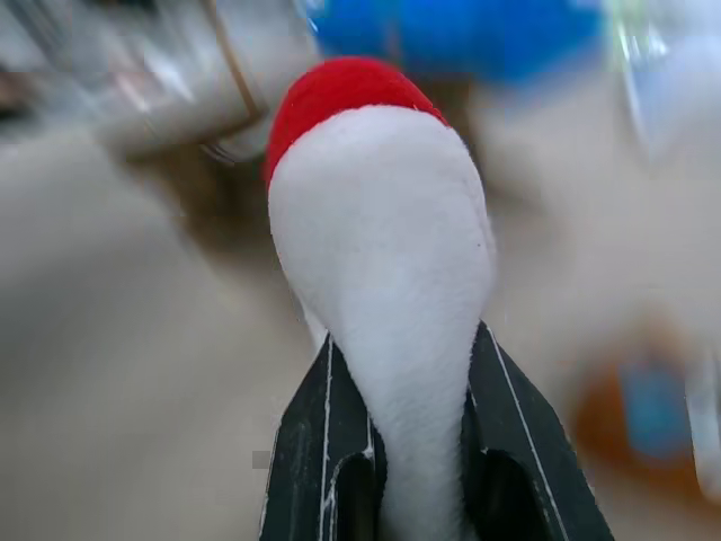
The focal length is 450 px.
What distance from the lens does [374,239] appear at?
0.064 meters

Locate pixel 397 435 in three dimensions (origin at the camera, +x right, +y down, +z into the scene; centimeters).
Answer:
(0.6, 2.3, 6.1)

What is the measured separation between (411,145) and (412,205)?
0.010 m

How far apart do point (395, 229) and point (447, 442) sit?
0.101 feet

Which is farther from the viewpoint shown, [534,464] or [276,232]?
[276,232]

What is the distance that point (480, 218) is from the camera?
0.072 meters

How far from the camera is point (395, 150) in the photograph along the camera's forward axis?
0.221 feet

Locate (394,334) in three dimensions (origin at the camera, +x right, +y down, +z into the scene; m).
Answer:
(0.006, 0.009, 0.062)

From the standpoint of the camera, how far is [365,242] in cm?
6.5

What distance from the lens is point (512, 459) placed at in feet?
0.186

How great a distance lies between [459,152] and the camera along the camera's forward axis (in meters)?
0.073

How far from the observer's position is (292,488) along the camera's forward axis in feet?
0.180

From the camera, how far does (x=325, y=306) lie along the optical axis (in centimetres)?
7.0

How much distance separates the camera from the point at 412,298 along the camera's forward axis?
0.063m

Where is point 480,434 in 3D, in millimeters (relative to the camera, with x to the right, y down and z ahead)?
(17, 21, 58)

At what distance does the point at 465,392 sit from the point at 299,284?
3.2 centimetres

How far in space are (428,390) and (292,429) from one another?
0.065 ft

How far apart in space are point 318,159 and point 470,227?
2.6cm
